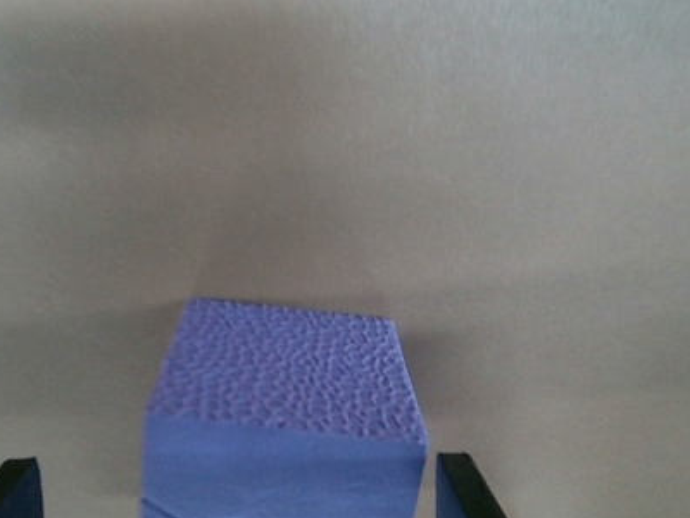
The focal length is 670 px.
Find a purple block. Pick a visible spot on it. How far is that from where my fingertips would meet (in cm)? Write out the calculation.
Where the fingertips would meet: at (239, 467), depth: about 16.4 cm
Purple block: at (285, 432), depth: about 13.3 cm
Forward = object depth - fingertip depth = 13.3 - 16.4 = -3.1 cm
Right of the fingertips: about 1.1 cm
Down from the fingertips: about -1.8 cm
Straight-line distance = sqrt(forward^2 + right^2 + down^2) = sqrt((-3.1)^2 + 1.1^2 + (-1.8)^2) = 3.7 cm
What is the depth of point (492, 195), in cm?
17.7
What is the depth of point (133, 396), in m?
0.199
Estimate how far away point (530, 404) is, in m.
0.195
